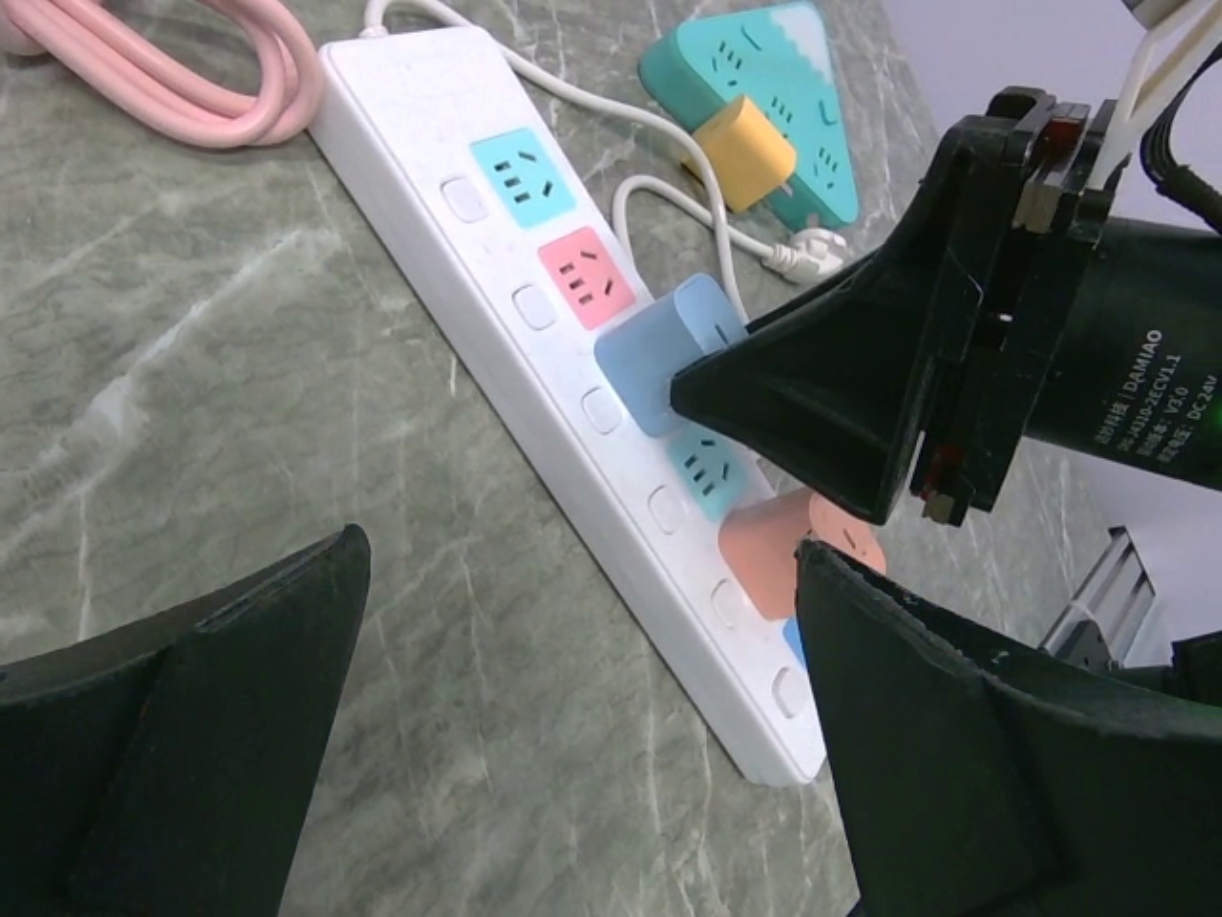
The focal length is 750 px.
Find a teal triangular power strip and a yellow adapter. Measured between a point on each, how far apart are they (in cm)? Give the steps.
Teal triangular power strip: pixel (764, 58), depth ≈ 40.2 cm
Yellow adapter: pixel (743, 151), depth ≈ 37.3 cm
Offset in the image plane ≈ 6.5 cm
Depth offset = 40.2 − 37.3 = 2.9 cm
Straight-line distance = √(offset in the image plane² + depth offset²) = √(6.5² + 2.9²) = 7.1 cm
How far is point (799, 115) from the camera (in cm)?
41.1
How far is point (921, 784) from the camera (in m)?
0.089
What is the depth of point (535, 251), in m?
0.260
